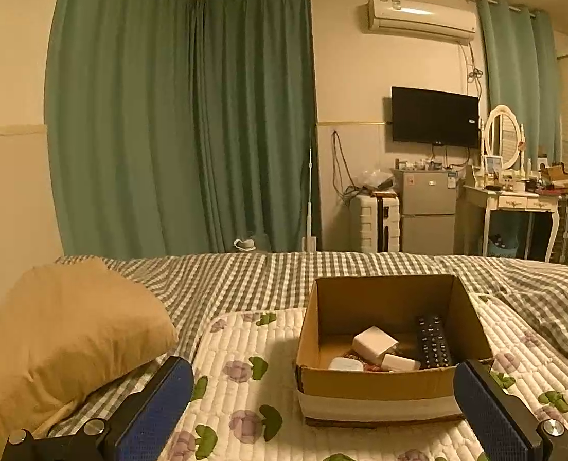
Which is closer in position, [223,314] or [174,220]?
[223,314]

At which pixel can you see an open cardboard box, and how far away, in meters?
(376, 384), 0.286 meters

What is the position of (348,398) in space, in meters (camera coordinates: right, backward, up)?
(0.066, -0.301, -0.179)

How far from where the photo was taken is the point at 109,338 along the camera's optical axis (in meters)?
0.290

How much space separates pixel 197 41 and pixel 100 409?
8.692ft

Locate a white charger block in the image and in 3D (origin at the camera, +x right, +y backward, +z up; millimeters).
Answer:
(375,344), at (131, -423, -164)

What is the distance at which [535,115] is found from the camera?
6.515ft

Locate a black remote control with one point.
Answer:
[434,341]

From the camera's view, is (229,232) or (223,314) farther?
(229,232)

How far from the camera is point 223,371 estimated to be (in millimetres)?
414

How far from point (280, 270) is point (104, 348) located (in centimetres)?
46.8

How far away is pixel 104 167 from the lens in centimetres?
123.4

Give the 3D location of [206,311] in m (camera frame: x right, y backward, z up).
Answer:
(-0.139, -0.535, -0.139)

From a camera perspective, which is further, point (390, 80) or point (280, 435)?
point (390, 80)

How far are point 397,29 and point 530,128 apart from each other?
55.51 inches

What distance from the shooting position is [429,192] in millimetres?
1977

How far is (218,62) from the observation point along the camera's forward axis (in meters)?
2.298

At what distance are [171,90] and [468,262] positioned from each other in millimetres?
2010

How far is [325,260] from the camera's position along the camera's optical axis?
0.733 metres

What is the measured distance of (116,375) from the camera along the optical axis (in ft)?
1.004

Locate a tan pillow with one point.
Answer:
(32, 355)
